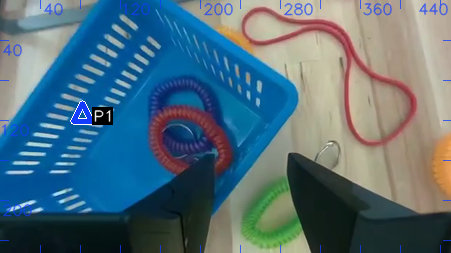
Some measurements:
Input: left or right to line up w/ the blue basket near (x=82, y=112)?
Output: Left
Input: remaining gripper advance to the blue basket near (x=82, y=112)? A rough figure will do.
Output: Approximately 2in
